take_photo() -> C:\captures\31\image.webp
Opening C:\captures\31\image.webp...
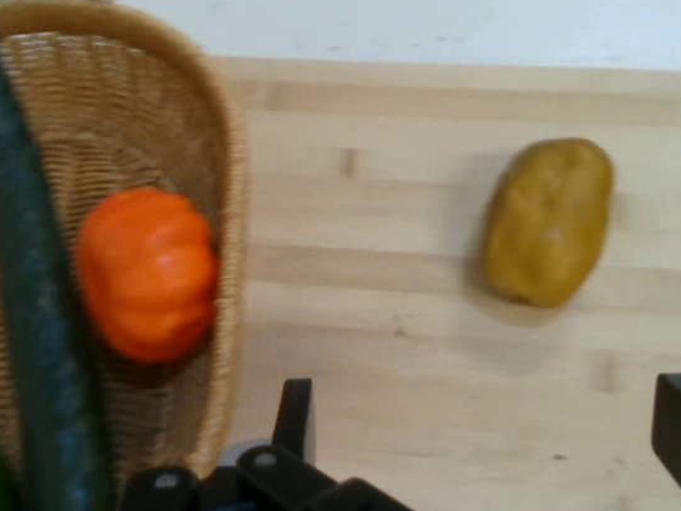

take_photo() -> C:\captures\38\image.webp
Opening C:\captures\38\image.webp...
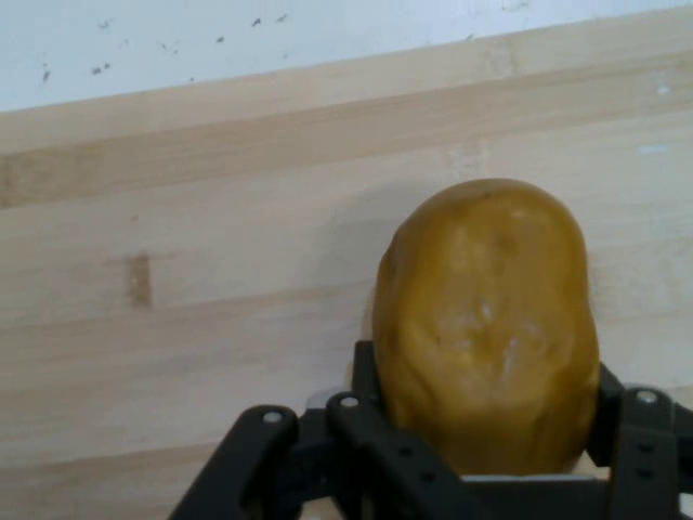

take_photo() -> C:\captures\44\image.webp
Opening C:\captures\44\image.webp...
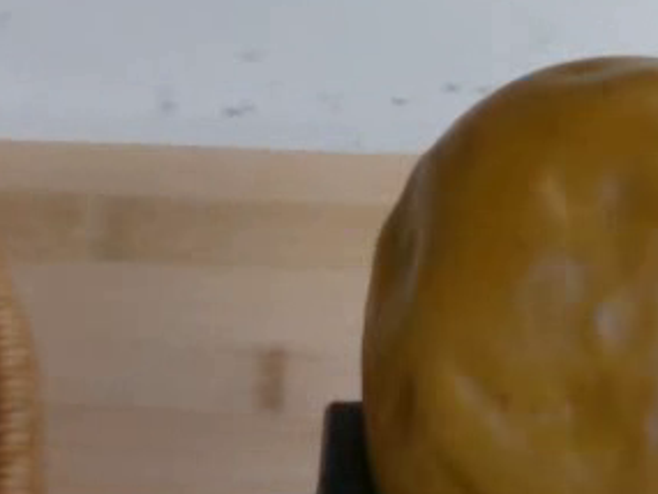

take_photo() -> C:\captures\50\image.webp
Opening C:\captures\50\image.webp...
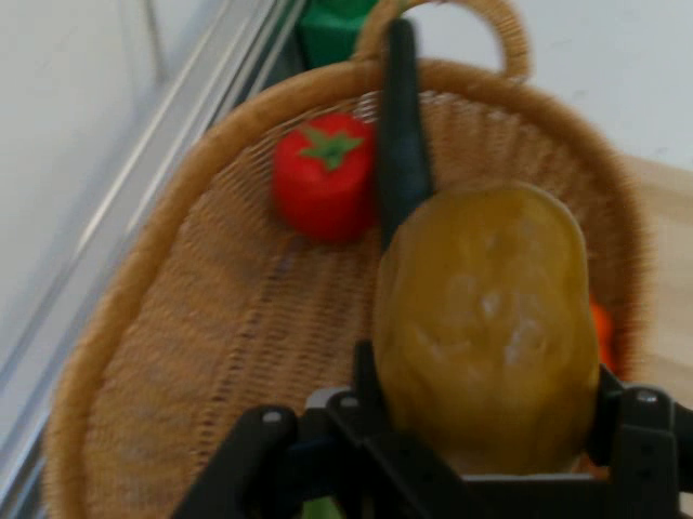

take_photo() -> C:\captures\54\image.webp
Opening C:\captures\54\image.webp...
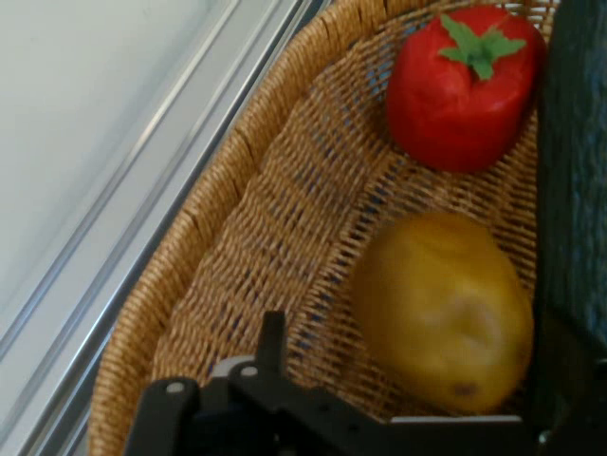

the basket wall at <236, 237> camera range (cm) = 26.3
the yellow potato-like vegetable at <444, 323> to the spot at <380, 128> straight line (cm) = 13.9
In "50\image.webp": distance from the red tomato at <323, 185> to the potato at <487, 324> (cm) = 25.1
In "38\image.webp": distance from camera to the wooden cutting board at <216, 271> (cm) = 23.5
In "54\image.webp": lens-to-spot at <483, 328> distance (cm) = 20.2
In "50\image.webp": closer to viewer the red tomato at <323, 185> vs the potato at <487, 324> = potato
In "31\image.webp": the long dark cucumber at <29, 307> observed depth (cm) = 35.9
